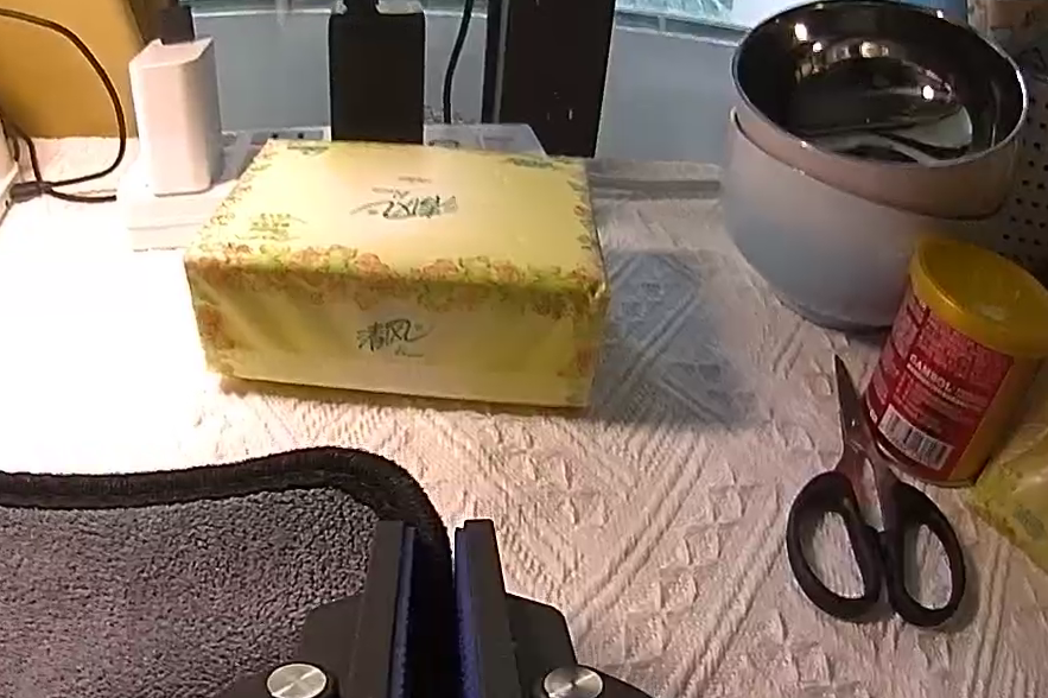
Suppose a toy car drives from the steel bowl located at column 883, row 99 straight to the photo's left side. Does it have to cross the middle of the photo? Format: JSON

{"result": "yes"}

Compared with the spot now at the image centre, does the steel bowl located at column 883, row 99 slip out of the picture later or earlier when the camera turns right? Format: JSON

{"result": "later"}

